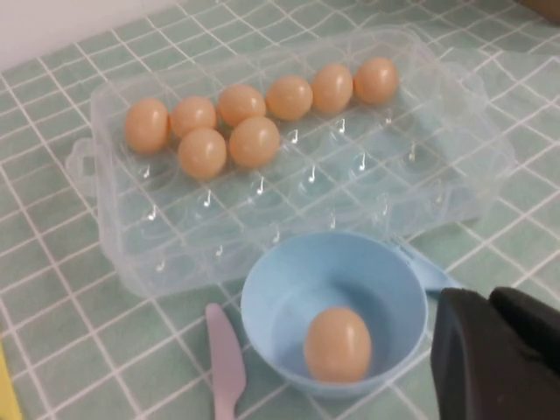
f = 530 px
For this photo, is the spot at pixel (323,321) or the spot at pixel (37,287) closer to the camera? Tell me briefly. the spot at pixel (323,321)
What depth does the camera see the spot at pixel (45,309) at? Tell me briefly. Estimated at 41 cm.
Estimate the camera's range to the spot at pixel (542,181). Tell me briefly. Roughly 46 cm from the viewpoint.
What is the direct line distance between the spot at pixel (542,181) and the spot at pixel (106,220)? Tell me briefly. About 36 cm apart.
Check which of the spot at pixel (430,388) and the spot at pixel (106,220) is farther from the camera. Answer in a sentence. The spot at pixel (106,220) is further away.
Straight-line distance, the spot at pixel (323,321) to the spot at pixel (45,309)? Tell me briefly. About 22 cm.
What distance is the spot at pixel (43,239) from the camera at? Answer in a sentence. The depth is 46 cm.
